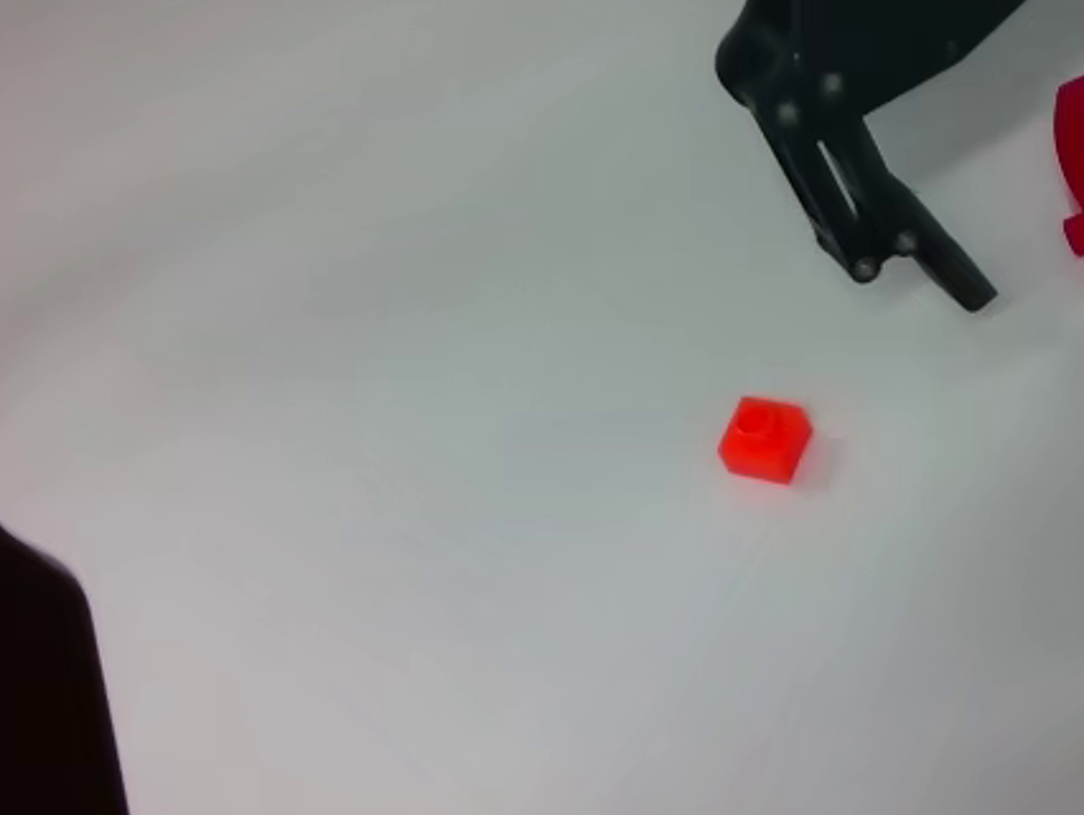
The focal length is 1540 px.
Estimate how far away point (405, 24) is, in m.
0.506
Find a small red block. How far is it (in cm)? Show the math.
Position in the image: (764, 441)
Edge pixels: (726, 431), (805, 448)
Apparent size = sqrt((805 - 726)**2 + (448 - 431)**2) = 81 px
Actual size ~ 1.8 cm
Distance from the camera = focal length * actual size / apparent size = 1540 * 1.8 / 81 = 34.2 cm
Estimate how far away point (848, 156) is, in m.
0.321
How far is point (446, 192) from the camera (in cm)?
44.9
